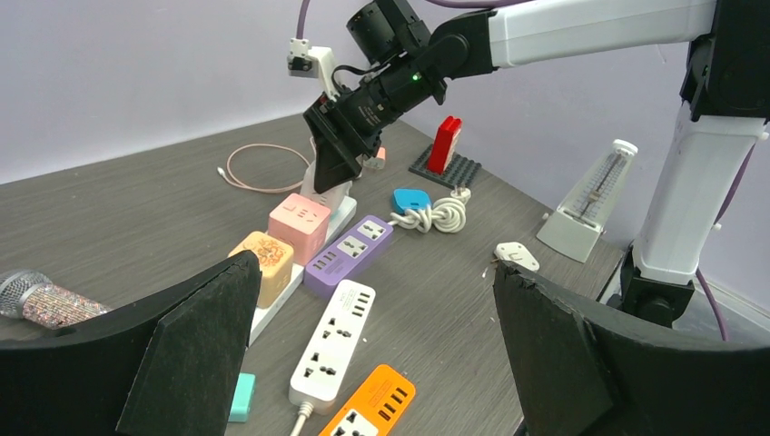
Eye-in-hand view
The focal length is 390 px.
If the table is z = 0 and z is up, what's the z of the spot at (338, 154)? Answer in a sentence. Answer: It's 15.8 centimetres up.
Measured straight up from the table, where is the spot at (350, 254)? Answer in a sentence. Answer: Its height is 3.1 centimetres.
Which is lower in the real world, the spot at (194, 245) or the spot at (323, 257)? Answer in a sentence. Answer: The spot at (194, 245) is lower.
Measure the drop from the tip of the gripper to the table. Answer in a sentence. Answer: I'd estimate 30.6 centimetres.
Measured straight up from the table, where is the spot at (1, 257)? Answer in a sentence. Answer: Its height is 0.0 centimetres.
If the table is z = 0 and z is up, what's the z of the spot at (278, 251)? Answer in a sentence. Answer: It's 8.9 centimetres up.
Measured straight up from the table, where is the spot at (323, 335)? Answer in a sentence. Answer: Its height is 2.8 centimetres.
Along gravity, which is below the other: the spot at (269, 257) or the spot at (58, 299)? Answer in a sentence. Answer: It's the spot at (58, 299).
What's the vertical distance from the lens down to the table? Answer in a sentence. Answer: The camera is at 41.4 centimetres.
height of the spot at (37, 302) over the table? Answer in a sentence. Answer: It's 3.9 centimetres up.
